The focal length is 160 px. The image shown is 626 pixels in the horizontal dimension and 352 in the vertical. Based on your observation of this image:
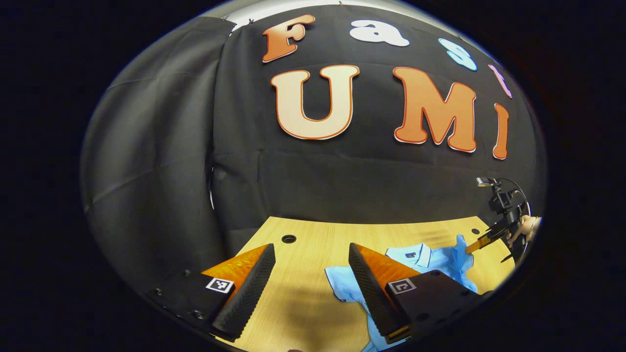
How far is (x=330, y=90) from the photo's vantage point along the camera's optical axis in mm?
451

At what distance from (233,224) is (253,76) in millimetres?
746

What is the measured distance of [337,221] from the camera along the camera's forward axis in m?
0.628

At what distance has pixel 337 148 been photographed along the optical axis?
52.1 centimetres

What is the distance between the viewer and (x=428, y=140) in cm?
41.2

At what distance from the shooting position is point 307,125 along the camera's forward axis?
0.516 m

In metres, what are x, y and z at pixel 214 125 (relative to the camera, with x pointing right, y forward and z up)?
(-0.395, 0.491, 0.248)

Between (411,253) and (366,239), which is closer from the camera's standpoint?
(411,253)

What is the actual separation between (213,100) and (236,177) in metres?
0.389

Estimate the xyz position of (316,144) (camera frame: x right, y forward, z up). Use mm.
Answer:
(6, 535, 142)

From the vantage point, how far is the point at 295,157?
0.573 meters

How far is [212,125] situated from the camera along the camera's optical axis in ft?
1.590

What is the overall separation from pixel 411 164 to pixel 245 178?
63.6cm

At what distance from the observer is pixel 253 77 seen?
19.46 inches

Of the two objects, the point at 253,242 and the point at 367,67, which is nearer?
the point at 367,67

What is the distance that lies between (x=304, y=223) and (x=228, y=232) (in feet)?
1.161

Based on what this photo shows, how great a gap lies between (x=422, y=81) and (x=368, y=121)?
0.280 meters

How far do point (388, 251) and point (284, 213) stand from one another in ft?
1.513

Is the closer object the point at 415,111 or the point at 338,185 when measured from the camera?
the point at 415,111

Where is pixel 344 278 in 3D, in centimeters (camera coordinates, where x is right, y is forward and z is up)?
(8.6, 35.8, -31.9)

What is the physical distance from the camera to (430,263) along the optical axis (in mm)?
337
